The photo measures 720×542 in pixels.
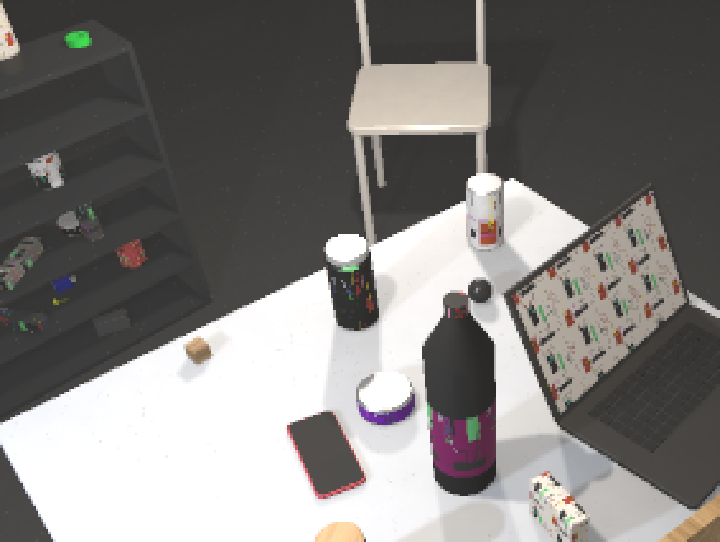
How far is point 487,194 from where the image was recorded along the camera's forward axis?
1501 millimetres

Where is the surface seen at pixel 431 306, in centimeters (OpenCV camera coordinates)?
(12.0, 6.0, 147.4)

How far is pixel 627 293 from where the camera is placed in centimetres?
130.5

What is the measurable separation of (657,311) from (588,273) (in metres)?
0.169

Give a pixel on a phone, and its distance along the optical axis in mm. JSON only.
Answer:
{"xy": [326, 454], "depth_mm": 1236}

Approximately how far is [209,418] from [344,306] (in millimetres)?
271

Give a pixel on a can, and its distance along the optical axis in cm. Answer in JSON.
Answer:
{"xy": [484, 209], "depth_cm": 151.9}

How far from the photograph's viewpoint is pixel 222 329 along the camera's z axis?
1.486 meters

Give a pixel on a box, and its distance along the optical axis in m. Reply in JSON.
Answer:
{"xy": [558, 515], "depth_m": 1.039}

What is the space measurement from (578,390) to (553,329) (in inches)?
4.15

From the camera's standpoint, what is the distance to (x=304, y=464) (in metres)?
1.227

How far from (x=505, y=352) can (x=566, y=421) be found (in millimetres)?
179

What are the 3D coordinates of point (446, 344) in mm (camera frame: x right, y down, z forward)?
(100, 85, 1014)

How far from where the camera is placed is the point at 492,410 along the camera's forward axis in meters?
1.083

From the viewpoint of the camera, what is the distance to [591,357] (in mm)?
1262

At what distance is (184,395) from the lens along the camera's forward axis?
1374mm

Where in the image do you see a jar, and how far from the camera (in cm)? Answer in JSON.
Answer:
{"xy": [352, 281], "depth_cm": 137.6}

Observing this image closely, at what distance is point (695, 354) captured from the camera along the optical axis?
1.296 m
